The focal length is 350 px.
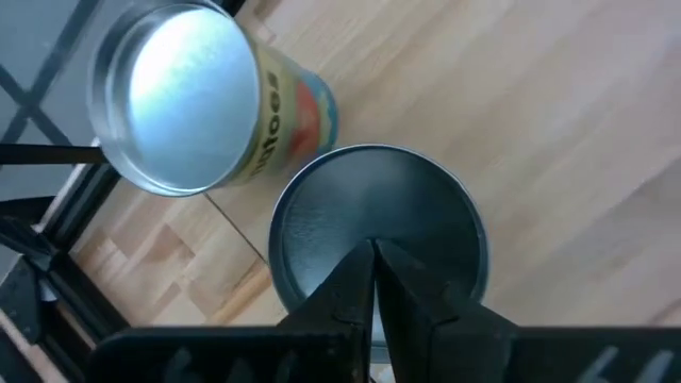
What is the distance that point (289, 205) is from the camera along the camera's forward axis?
12.4cm

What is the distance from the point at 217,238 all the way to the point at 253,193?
0.09 metres

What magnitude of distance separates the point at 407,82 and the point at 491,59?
45mm

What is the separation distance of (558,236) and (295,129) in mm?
149

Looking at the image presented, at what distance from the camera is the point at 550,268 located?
226mm

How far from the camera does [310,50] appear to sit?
20.9 cm

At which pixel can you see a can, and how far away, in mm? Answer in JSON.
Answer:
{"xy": [371, 222], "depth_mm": 118}

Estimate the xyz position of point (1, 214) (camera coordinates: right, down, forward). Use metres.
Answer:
(-0.315, 0.018, 0.315)

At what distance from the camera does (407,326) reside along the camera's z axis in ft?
0.23

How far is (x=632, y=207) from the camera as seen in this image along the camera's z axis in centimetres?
21.0

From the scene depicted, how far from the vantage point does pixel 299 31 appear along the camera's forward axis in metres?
0.21

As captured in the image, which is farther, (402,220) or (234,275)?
(234,275)

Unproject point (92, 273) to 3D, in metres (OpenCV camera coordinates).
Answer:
(-0.237, 0.075, 0.321)

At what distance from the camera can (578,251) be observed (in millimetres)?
220

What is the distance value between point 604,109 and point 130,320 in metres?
0.39

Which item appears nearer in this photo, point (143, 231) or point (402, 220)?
point (402, 220)

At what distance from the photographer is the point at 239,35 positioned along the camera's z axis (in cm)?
11.4

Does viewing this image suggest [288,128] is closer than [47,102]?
Yes
